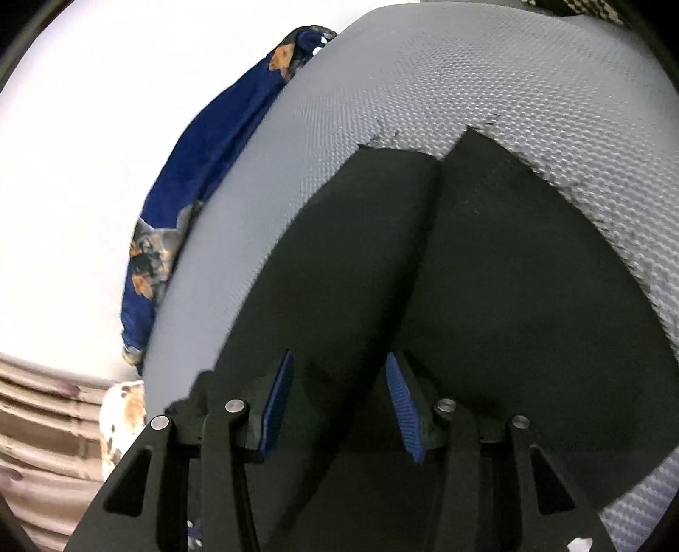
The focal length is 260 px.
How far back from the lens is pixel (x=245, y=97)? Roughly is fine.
Pixel (x=245, y=97) sits about 31 cm away.
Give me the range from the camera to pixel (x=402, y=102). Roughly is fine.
Pixel (x=402, y=102) sits about 14 cm away.
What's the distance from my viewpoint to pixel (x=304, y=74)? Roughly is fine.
It's roughly 29 cm from the lens.
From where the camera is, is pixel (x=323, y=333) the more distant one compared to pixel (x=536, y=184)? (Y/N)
Y
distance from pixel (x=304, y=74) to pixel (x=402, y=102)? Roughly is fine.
It's about 26 cm.
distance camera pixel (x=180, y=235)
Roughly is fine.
It's 44 cm away.
